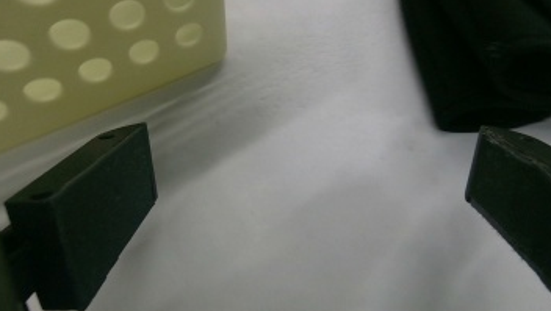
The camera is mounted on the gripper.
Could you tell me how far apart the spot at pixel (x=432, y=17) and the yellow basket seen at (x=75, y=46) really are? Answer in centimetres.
13.1cm
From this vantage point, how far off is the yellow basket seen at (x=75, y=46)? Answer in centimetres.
9.5cm
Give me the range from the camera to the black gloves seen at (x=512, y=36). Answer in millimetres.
107mm
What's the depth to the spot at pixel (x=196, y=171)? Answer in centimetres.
11.5cm
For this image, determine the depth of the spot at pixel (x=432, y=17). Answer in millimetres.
137mm
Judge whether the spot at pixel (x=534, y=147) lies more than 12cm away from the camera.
nope
